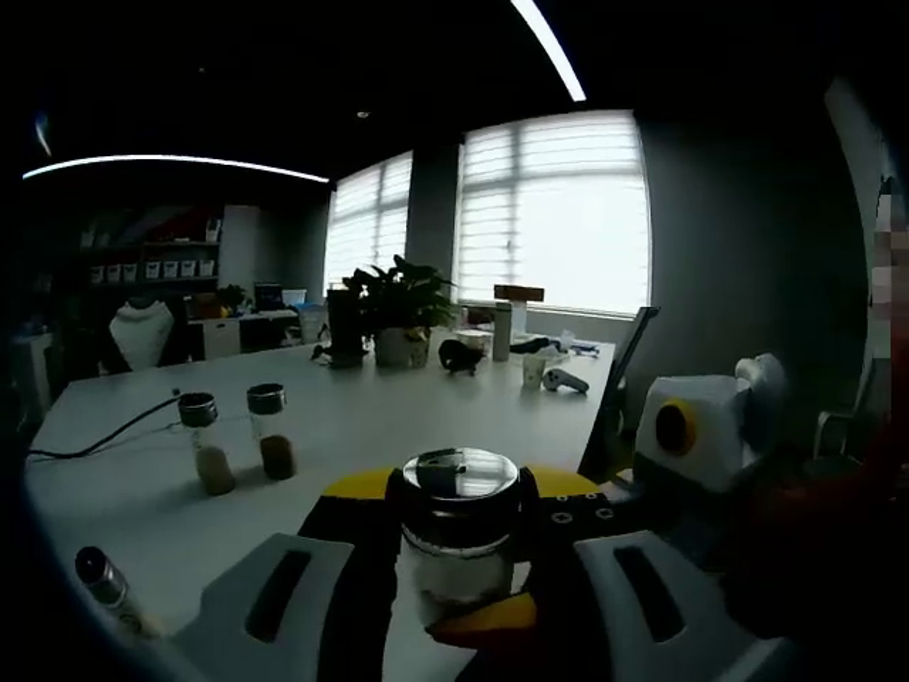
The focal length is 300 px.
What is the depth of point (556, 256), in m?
2.225
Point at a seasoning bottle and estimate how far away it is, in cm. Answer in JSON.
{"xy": [266, 401], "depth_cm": 29.8}
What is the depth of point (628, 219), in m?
1.849
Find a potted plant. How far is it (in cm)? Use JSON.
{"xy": [402, 299], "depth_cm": 93.8}
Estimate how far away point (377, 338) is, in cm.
96.3
